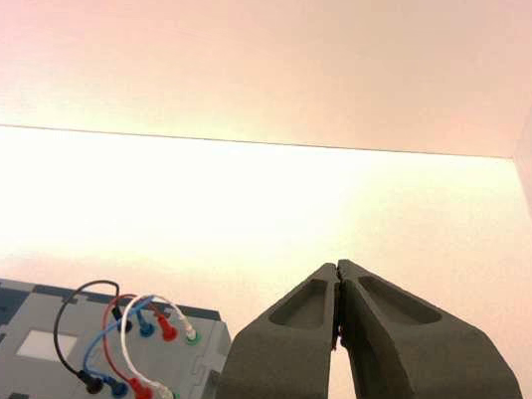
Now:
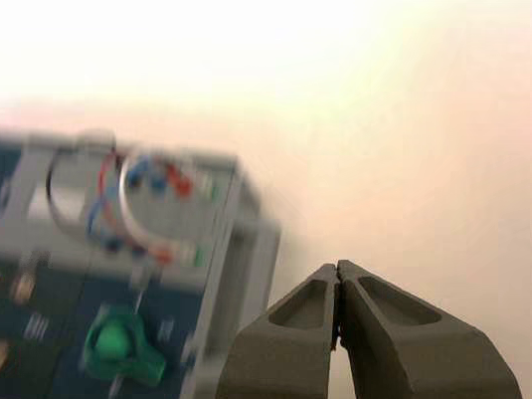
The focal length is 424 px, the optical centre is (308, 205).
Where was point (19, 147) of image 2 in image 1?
[24, 293]
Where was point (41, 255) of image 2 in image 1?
[19, 396]
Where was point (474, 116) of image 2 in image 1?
[425, 282]
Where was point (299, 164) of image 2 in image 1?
hidden
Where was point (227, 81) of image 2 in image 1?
[214, 247]
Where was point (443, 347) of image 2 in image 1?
on the gripper
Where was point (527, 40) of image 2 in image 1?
[462, 223]
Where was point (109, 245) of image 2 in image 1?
[94, 383]
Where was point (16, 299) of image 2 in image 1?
out of view
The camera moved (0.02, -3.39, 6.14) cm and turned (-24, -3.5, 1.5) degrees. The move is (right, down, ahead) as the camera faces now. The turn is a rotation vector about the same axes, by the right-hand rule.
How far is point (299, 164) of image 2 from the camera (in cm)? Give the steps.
In image 1: hidden, so can't triangulate
Depth by eye ≈ 44.4 cm
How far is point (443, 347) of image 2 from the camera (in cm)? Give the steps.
In image 1: it moves with the camera, so can't triangulate
Depth by eye ≈ 7.8 cm
